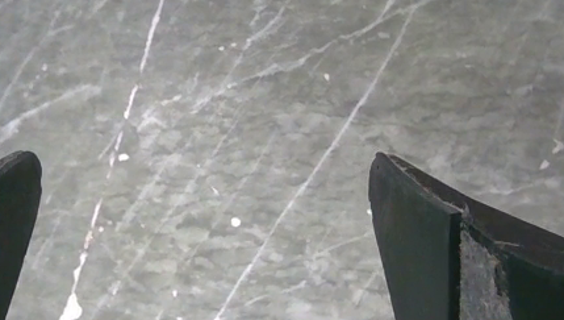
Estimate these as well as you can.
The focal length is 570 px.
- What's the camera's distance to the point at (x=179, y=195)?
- 44.8 centimeters.
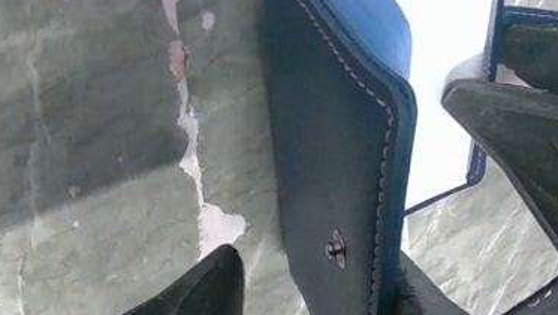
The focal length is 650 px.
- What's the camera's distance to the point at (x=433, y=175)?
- 23.0 centimeters.
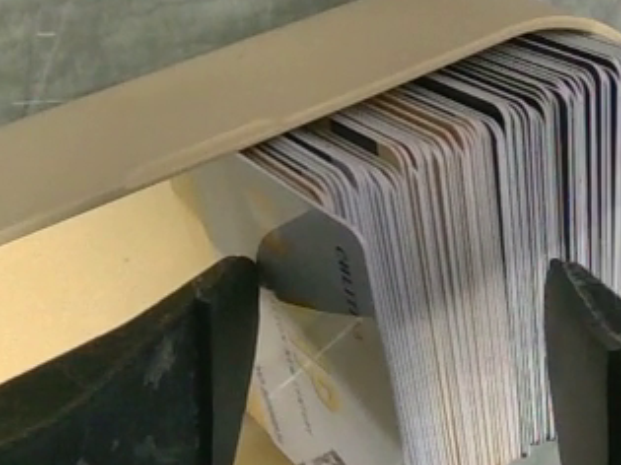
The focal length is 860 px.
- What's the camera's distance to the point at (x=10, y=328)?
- 18.4 centimeters.
